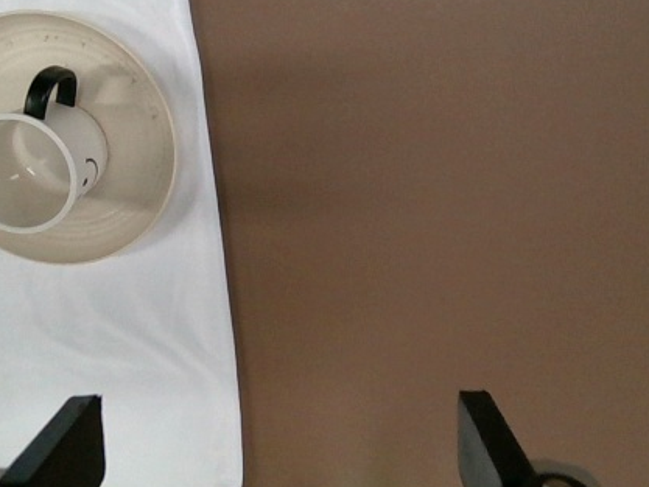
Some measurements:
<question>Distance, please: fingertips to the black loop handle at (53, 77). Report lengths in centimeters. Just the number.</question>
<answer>39.4</answer>
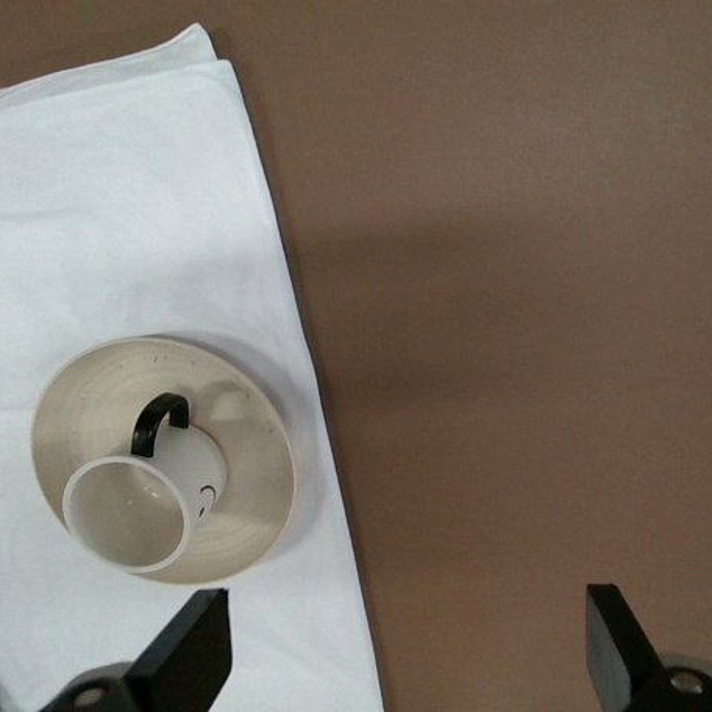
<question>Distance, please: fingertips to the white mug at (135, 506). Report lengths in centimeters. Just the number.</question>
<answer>44.5</answer>
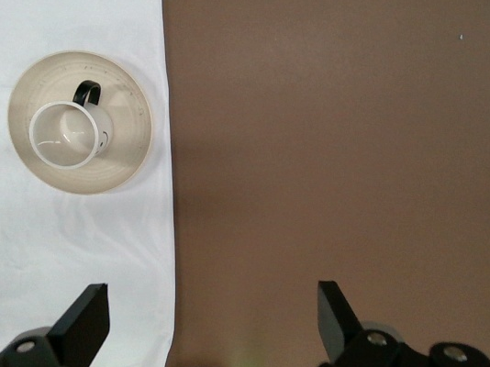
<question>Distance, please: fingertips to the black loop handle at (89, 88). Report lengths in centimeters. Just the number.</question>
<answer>42.9</answer>
